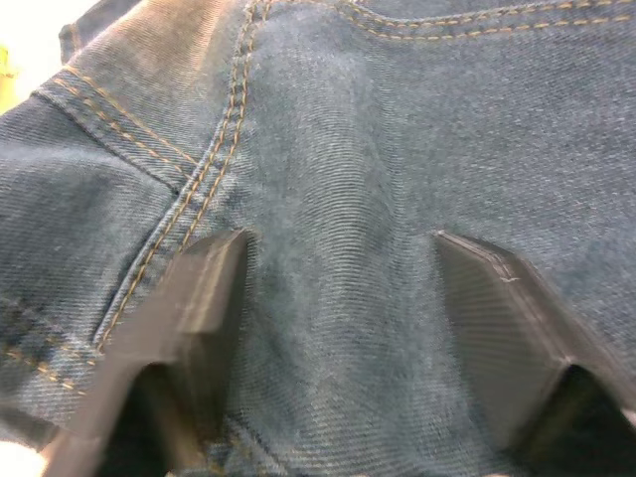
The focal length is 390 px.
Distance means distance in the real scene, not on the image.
The distance from pixel [239, 400] to pixel [609, 145] is 104 mm.
The depth of pixel [492, 107] is 110 mm.
Along the camera's viewing axis, pixel [376, 38] is 130 mm out.
